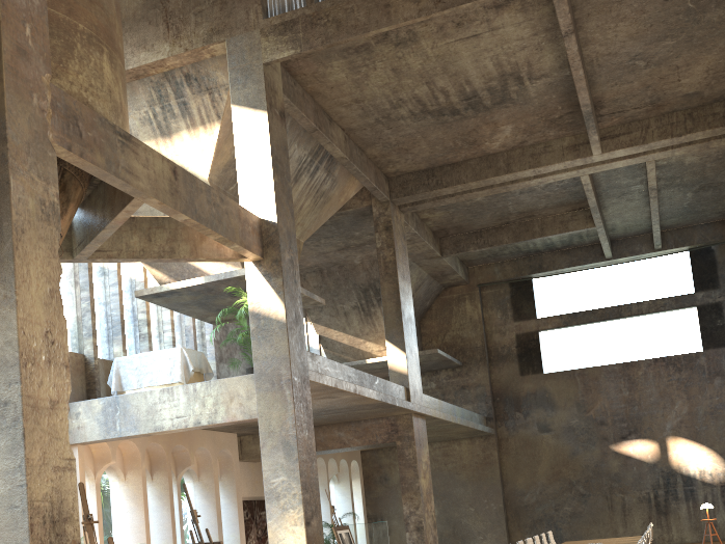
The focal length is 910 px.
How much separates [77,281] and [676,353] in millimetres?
45035

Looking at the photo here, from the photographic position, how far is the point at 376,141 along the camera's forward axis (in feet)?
64.7

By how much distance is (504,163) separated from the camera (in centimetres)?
2097

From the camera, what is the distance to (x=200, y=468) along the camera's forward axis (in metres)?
19.6

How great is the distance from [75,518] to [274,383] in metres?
6.63

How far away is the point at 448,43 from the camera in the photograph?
16165mm

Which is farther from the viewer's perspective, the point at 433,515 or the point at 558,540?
the point at 558,540

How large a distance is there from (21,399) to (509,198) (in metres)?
18.7

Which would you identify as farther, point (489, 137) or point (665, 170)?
point (665, 170)

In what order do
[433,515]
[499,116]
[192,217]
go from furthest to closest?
1. [433,515]
2. [499,116]
3. [192,217]

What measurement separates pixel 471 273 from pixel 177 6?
16533mm

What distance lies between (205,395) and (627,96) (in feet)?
34.2

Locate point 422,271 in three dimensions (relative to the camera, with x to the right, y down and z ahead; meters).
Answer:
(1.78, 0.02, 27.88)

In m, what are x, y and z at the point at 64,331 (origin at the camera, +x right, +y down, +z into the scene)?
(-2.47, 0.49, 7.51)

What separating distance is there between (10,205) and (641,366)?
2400 centimetres

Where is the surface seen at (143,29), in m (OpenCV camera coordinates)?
(-3.63, -3.96, 15.78)

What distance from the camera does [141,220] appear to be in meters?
13.6

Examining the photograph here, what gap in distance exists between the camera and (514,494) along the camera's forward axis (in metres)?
28.4

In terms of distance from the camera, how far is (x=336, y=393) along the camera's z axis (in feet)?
52.7

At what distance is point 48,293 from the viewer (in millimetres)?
7411

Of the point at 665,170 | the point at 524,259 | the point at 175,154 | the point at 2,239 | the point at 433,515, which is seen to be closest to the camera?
the point at 2,239

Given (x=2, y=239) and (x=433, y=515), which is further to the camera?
(x=433, y=515)

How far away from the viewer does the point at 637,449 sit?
2760 centimetres
